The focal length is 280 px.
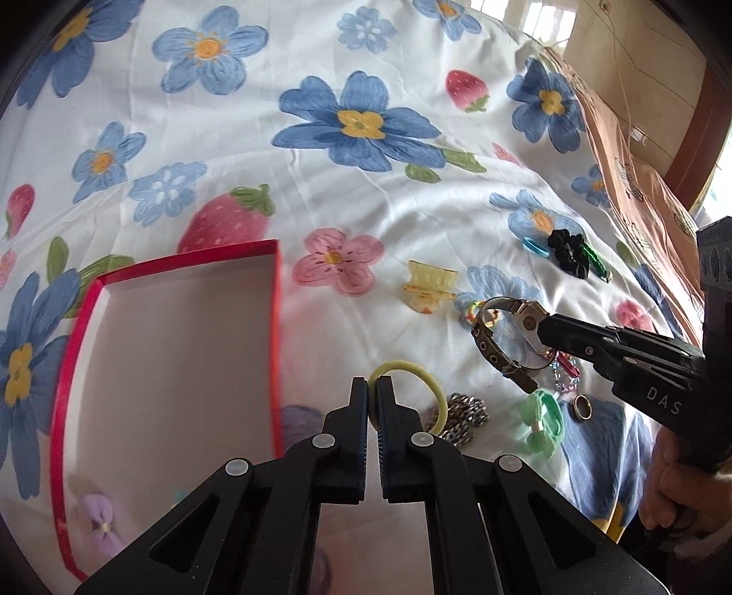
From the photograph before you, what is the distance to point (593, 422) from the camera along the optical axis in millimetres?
173

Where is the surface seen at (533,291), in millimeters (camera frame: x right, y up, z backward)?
(165, 23, -254)

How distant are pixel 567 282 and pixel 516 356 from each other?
0.139 m

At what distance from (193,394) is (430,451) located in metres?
0.167

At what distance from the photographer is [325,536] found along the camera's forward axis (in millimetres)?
121

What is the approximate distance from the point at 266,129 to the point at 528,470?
1.560 ft

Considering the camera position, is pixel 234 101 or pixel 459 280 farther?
pixel 234 101

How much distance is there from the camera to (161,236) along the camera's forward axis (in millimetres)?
250

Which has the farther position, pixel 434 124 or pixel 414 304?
pixel 434 124

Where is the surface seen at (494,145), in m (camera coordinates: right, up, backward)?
(0.263, 0.356, -0.482)

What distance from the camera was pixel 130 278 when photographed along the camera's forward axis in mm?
203

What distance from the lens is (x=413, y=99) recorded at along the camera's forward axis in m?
0.433

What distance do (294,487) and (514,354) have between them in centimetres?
20.6

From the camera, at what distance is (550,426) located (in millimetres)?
158

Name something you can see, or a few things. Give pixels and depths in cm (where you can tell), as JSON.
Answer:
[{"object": "open red box", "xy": [270, 348]}, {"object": "watch", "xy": [503, 330], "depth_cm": 22.5}, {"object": "ring", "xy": [582, 408]}, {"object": "metal chain", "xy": [462, 417]}, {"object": "pale yellow hair tie", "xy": [423, 385]}]

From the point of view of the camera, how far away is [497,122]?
49.5 centimetres

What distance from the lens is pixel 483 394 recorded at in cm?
18.7

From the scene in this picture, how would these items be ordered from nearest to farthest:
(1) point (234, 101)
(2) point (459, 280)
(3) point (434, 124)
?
(2) point (459, 280), (1) point (234, 101), (3) point (434, 124)
